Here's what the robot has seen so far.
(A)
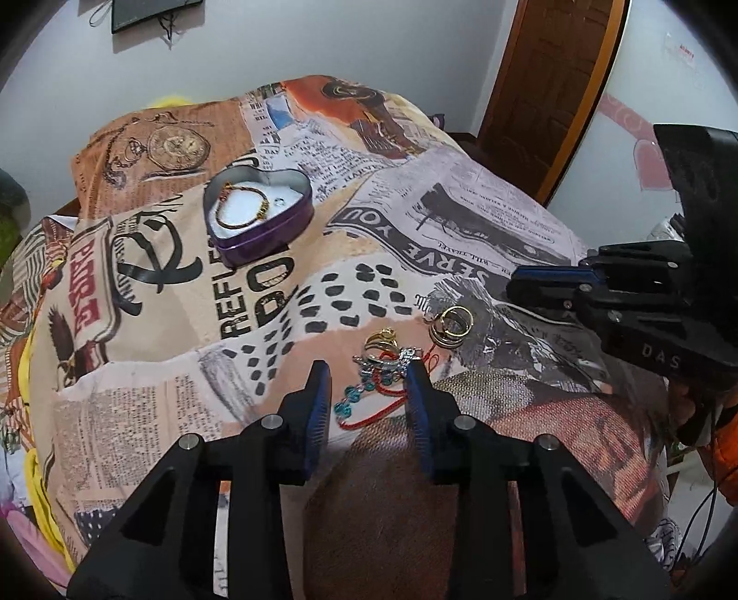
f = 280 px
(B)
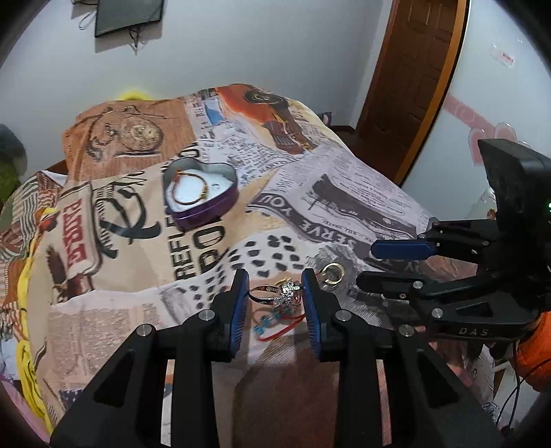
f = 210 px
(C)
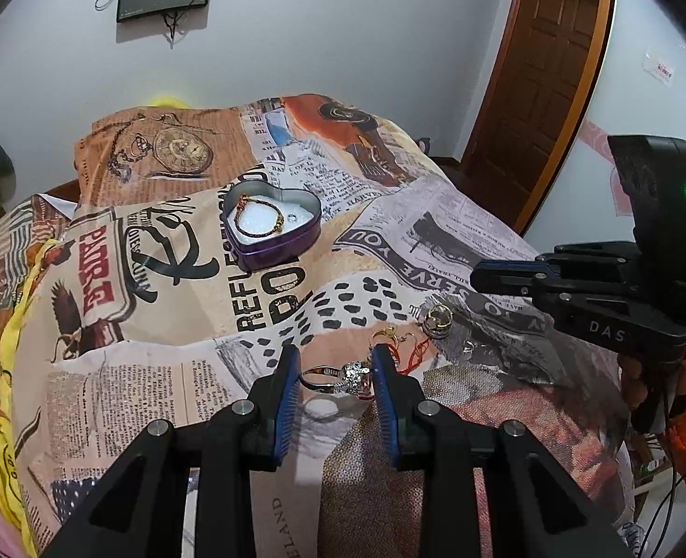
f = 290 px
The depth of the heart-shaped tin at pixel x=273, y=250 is 10.1 in.
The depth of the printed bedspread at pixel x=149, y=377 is 6.3 in.
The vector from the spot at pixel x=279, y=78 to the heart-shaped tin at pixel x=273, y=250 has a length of 51.5 in.
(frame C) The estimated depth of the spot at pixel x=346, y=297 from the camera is 8.1 in.
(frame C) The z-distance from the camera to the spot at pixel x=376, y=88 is 54.8 in.
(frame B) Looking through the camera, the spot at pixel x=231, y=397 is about 3.8 in away.
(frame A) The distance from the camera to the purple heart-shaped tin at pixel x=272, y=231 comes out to 8.4 in.
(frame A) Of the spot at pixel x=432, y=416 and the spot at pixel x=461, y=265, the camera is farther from the spot at pixel x=461, y=265.
